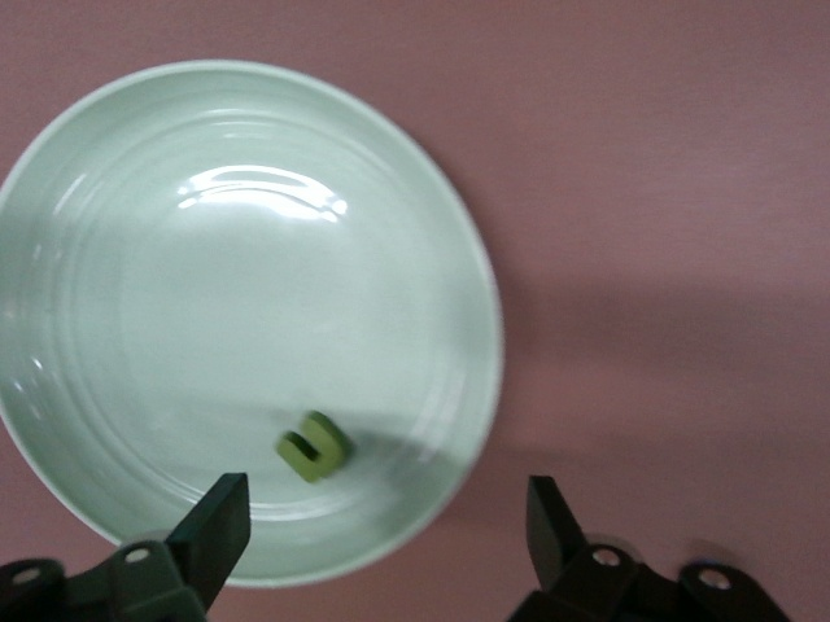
Question: Camera view: the green plate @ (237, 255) left or right of the gripper? Answer in a sentence.
Answer: The side of the gripper that the green plate is on is the left.

Question: How deep is the green plate relative to the fingertips, in the gripper's pointing direction (centimeters)? Answer in a sentence.
Answer: Looking down the gripper's axis, the fingertips are behind the green plate by 4.4 cm.

Question: Which way, up or down in the wrist camera picture, should the jaws move so they point straight at the green plate? Answer in a sentence.
Answer: In the gripper's camera frame, the direction toward the green plate is up.

